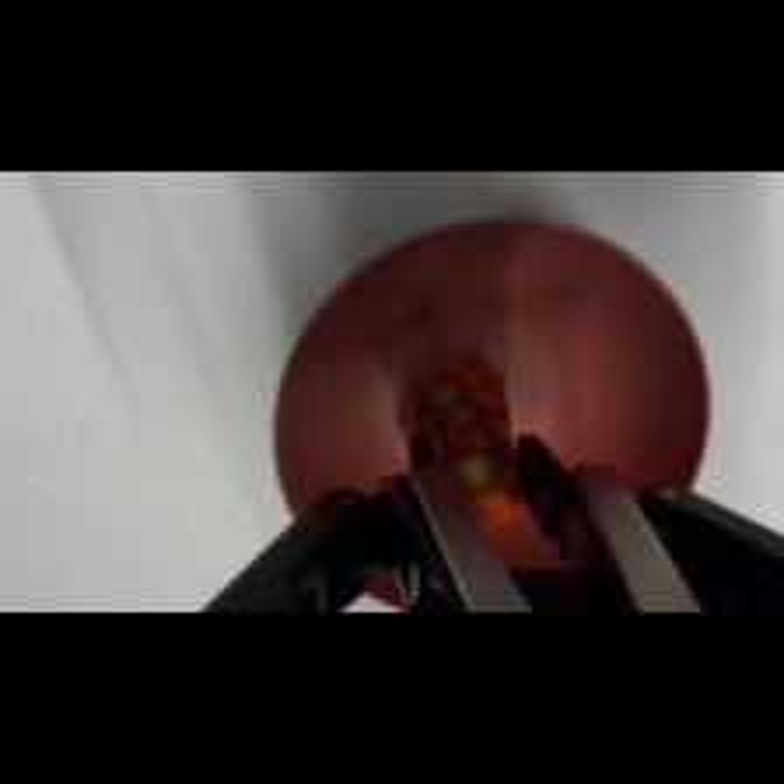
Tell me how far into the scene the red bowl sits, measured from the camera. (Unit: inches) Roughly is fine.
Approximately 8 inches
